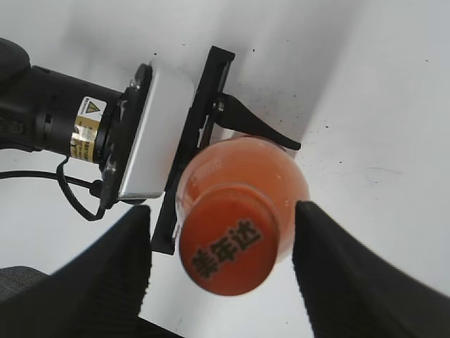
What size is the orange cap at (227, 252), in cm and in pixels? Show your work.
Physical size ≈ 3.1 cm
Edges: (222, 294), (236, 184)
Size in the image = √((236 − 222)² + (294 − 184)²) = 111 px
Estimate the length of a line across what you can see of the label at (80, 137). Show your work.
Physical size ≈ 1.4 cm
Edges: (71, 136), (94, 140)
Size in the image = √((94 − 71)² + (140 − 136)²) = 23 px
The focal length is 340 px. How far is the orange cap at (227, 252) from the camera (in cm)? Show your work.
Distance from the camera = focal length × physical size ÷ size in the image = 340 × 3.1 ÷ 111 = 9.5 cm
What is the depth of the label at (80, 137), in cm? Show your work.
Distance from the camera = focal length × physical size ÷ size in the image = 340 × 1.4 ÷ 23 = 20.7 cm
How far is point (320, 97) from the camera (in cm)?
31.3
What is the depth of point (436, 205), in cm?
30.6
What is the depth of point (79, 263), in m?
0.082
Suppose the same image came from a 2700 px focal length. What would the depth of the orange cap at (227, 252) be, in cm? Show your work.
Distance from the camera = focal length × physical size ÷ size in the image = 2700 × 3.1 ÷ 111 = 75.4 cm
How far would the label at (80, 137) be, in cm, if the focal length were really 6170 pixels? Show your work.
Distance from the camera = focal length × physical size ÷ size in the image = 6170 × 1.4 ÷ 23 = 375.6 cm
